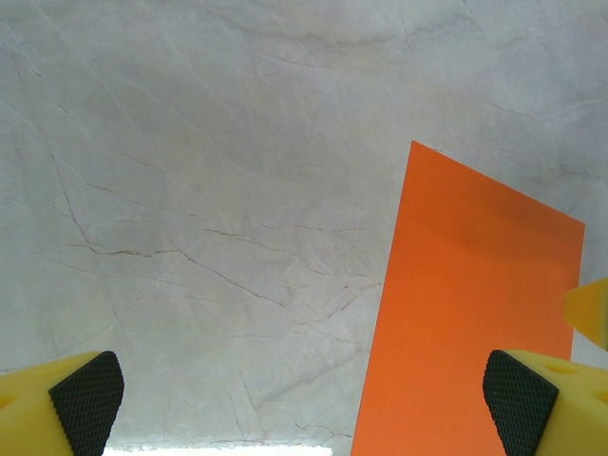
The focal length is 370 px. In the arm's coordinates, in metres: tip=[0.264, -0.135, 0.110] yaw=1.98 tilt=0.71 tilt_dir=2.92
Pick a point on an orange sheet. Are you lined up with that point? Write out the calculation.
Orange sheet: at (484, 261)
Going straight down, the gripper lands at: (211, 322)
Error right in the picture ≈ 0.185 m
Error up in the picture ≈ 0.028 m
Picture right, in the arm's axes = (cos(yaw), sin(yaw)) = (cos(1.98), sin(1.98)) = (-0.398, 0.917)
Picture up, in the arm's axes = (-sin(yaw), cos(yaw)) = (-0.917, -0.398)
Move = error right × picture right + error up × picture up = 0.185 × (-0.398, 0.917) + 0.028 × (-0.917, -0.398) = (-0.099, 0.159) m
New position = tip + move = (0.264, -0.135) + (-0.099, 0.159) = (0.165, 0.024) m
Length of the move = √((-0.099)² + 0.159²) = 0.187 m
Lined up (within 0.02 m)? 0.187 ≥ 0.02, so no
